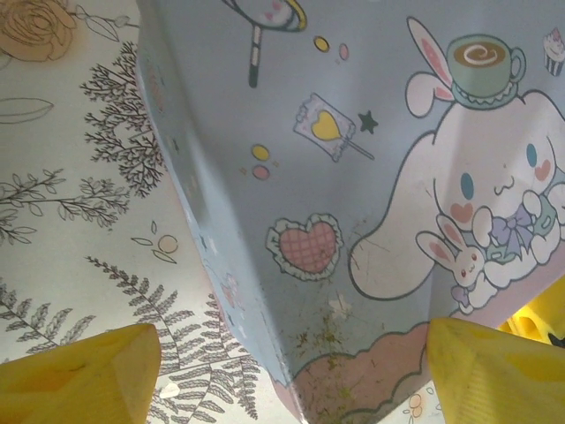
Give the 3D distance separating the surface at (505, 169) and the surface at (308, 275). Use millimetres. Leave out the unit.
80
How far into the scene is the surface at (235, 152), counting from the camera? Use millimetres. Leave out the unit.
78
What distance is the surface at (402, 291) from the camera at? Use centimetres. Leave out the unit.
9.6
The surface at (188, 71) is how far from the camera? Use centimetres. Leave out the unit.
7.6
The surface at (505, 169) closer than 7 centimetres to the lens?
Nope.
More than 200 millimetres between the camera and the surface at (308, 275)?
Nope.
